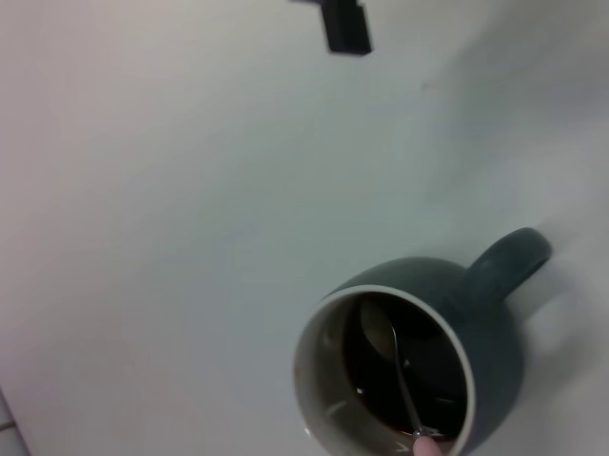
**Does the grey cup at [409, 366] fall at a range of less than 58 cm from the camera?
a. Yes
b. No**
a.

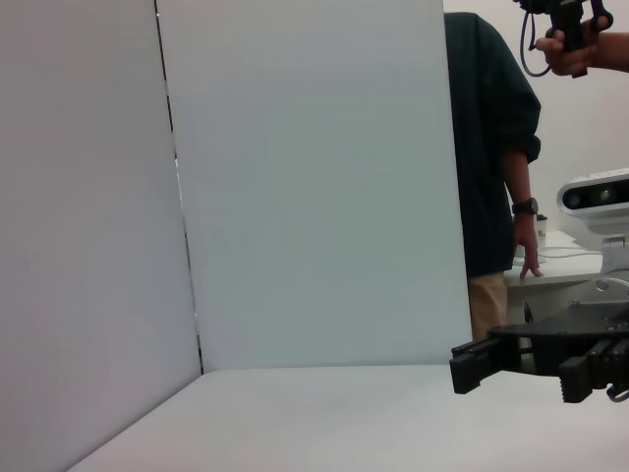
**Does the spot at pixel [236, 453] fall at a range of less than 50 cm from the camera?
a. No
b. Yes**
a.

